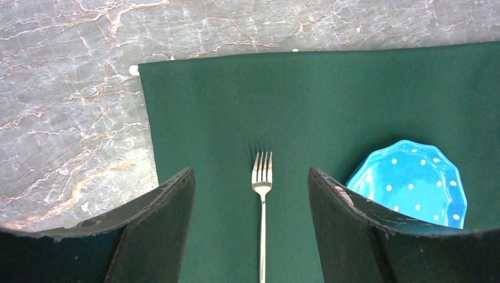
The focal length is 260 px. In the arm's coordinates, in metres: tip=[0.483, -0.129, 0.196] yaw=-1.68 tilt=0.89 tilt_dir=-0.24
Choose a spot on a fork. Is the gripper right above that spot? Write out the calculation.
Fork: at (263, 169)
Where the gripper would land: (229, 157)
Gap right in the picture ≈ 0.043 m
Gap up in the picture ≈ -0.015 m
Picture right, in the arm's axes = (cos(yaw), sin(yaw)) = (cos(-1.68), sin(-1.68)) = (-0.109, -0.994)
Picture up, in the arm's axes = (-sin(yaw), cos(yaw)) = (0.994, -0.109)
Move = gap right * picture right + gap up * picture up = 0.043 * (-0.109, -0.994) + (-0.015) * (0.994, -0.109) = (-0.020, -0.041) m
Target = tip + move = (0.483, -0.129) + (-0.020, -0.041) = (0.463, -0.170) m
Length of the move = sqrt((-0.020)^2 + (-0.041)^2) = 0.046 m
Lined up (within 0.02 m)? 0.046 >= 0.02, so no
